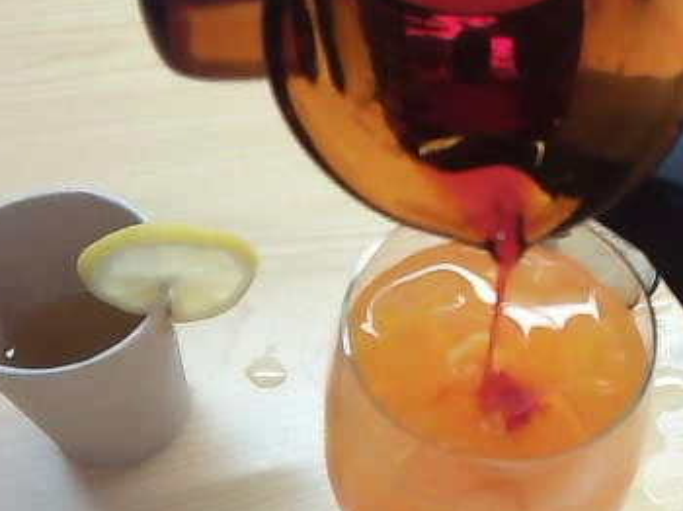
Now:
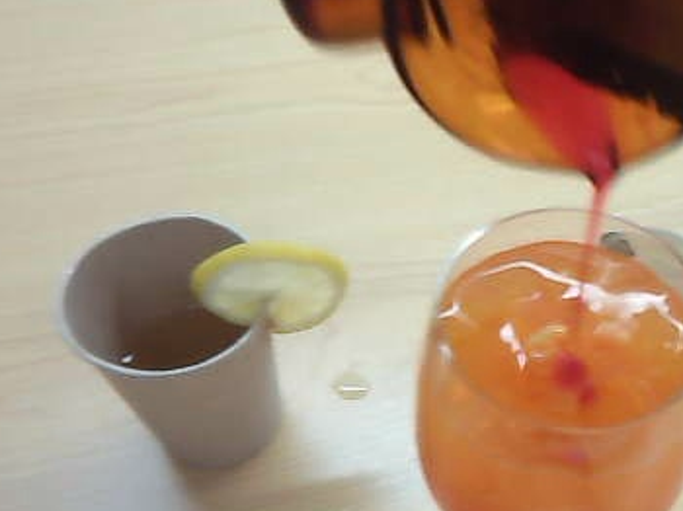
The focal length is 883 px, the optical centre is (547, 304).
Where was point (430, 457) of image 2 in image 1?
[341, 486]
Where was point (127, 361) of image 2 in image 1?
[7, 356]
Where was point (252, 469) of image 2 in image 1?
[158, 465]
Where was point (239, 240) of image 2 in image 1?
[134, 219]
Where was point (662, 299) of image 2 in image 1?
[595, 300]
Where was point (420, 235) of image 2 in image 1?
[343, 205]
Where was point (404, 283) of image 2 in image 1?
[326, 259]
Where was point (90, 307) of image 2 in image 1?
out of view
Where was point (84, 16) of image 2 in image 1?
out of view
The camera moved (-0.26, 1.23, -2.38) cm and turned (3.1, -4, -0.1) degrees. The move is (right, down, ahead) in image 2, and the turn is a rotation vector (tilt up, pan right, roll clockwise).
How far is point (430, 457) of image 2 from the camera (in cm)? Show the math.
In image 1: (341, 486)
Lens distortion: small
Without the rotation = (341, 486) rotated by (-3.1, 4, 0.1) degrees = (403, 533)
Shift in y = 533 - 457 = 76 px
Pixels from centre = 533 - 304 = 229 px
Depth = (focal length * move down - pixels from centre * move ahead) / shift = (883 * 1.23 - 229 * (-2.38)) / 76 = (1086.09 - (-545.02)) / 76 = 1631.11 / 76 = 21.5 cm
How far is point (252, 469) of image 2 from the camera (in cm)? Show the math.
In image 1: (158, 465)
Lens distortion: small
Without the rotation = (158, 465) rotated by (-3.1, 4, 0.1) degrees = (225, 509)
Shift in y = 509 - 469 = 40 px
Pixels from centre = 509 - 304 = 205 px
Depth = (focal length * move down - pixels from centre * move ahead) / shift = (883 * 1.23 - 205 * (-2.38)) / 40 = (1086.09 - (-487.9)) / 40 = 1573.99 / 40 = 39.3 cm
